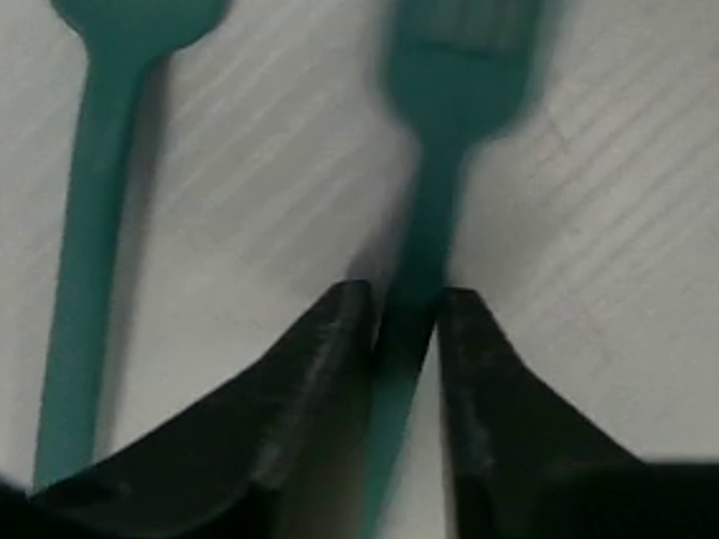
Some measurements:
### How far back from the lens is the point at 6,232?
A: 14.4cm
B: 29.3cm
A

### For this image, determine the depth of the point at 499,163.
A: 21.3cm
B: 13.8cm
B

### Checking: how far is the point at 547,176 from my camera right now?
A: 1.7cm
B: 6.9cm
C: 13.9cm
D: 3.4cm
C

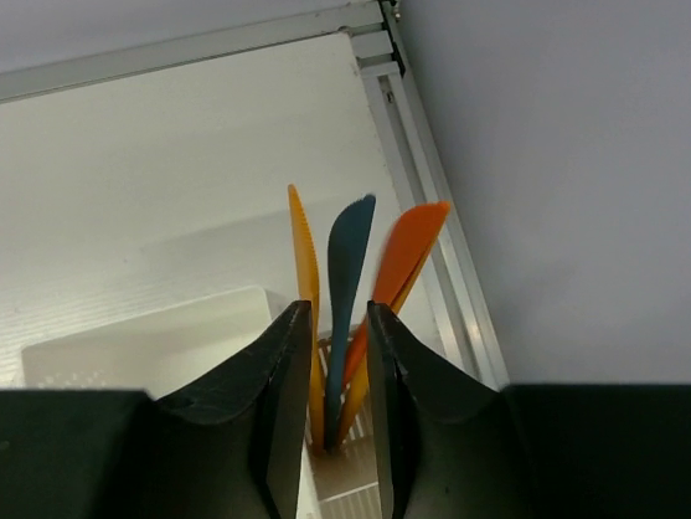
### How far back from the lens is the point at 477,318?
A: 181.7cm
B: 82.6cm
C: 37.6cm
D: 17.1cm
C

### For this image, determine the depth of the point at 418,98.
A: 57.7cm
B: 119.0cm
C: 40.1cm
D: 82.8cm
C

### Checking: how far is the point at 206,247 from my camera right now?
A: 74.1cm
B: 161.6cm
C: 15.6cm
D: 34.0cm
D

